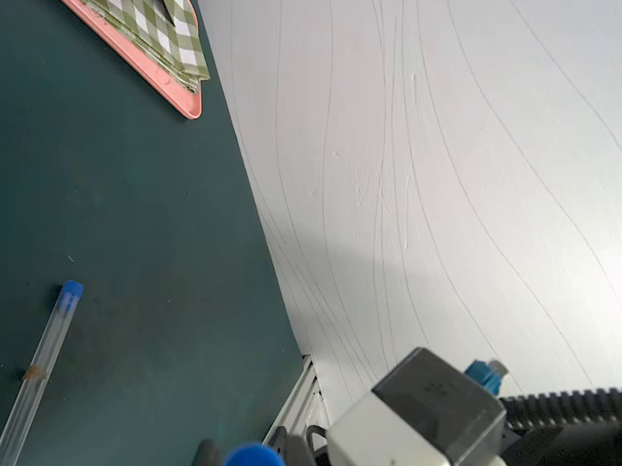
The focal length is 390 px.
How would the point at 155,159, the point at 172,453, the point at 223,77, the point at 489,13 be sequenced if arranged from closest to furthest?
the point at 172,453 < the point at 155,159 < the point at 489,13 < the point at 223,77

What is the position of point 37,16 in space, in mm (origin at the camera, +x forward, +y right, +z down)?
(325, -248, -184)

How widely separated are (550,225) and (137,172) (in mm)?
588

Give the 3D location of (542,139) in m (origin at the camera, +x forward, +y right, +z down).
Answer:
(0.634, 0.324, -0.125)

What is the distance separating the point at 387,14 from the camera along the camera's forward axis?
65.6 cm

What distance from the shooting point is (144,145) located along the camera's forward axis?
1.405 feet

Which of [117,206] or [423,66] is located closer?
[117,206]

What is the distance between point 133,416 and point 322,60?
0.58m

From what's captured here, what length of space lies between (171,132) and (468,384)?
461 mm

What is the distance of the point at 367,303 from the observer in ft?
2.37

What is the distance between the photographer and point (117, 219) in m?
0.36

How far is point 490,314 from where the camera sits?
2.241 ft

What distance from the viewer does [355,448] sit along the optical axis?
11.9cm

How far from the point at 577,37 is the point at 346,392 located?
0.62 metres

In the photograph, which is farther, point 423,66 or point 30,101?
point 423,66

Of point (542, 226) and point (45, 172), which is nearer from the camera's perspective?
point (45, 172)

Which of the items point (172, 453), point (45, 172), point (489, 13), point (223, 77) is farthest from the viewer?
point (223, 77)

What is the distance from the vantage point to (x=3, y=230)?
0.25m

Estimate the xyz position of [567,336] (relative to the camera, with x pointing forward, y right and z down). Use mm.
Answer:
(665, 377, 148)

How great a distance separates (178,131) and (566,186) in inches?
21.86

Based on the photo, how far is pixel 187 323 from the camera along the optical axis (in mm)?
425

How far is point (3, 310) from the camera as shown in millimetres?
234

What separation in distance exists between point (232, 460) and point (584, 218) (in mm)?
694
